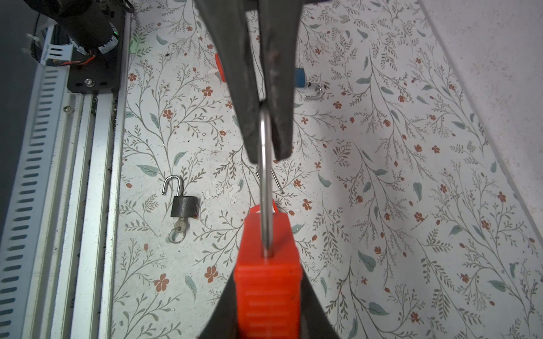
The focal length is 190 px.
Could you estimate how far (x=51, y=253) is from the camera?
24.3 centimetres

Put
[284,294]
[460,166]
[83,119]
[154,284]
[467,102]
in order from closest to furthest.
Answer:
1. [284,294]
2. [154,284]
3. [83,119]
4. [460,166]
5. [467,102]

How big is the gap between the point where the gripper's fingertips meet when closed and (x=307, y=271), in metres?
0.218

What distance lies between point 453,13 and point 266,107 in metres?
0.715

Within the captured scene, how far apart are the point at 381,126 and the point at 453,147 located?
156mm

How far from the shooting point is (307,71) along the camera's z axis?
1.280ft

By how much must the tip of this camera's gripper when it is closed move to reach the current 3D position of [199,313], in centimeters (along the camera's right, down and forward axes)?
(-9.1, 13.2, 15.3)

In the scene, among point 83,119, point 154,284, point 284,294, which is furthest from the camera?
point 83,119

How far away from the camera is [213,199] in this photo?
291 millimetres

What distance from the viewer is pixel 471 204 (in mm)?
353

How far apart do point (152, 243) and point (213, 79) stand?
0.272m

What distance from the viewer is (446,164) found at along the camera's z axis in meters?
0.371

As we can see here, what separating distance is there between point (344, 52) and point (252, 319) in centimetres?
48.7

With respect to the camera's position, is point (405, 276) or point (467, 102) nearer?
point (405, 276)

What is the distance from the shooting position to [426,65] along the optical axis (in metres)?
0.446

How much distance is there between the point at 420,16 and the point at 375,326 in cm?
66.8

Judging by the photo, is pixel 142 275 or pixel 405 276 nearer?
pixel 142 275

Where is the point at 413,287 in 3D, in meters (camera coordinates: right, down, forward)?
(0.224, 0.180, 0.294)

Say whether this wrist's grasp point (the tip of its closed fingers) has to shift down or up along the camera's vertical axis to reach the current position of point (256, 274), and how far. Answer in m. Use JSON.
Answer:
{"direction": "up", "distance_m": 0.019}

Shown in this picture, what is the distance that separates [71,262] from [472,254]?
60.8cm

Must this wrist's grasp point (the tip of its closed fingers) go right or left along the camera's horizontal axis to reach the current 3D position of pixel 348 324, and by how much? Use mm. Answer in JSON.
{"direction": "right", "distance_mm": 112}

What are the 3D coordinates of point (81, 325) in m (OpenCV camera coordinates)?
(-0.224, 0.181, 0.227)

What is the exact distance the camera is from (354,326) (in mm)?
267

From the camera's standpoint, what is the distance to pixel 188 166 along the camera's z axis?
0.986 ft

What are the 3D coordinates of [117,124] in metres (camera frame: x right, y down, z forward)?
(-0.243, -0.059, 0.304)

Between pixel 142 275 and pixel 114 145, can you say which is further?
pixel 114 145

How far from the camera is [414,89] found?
418mm
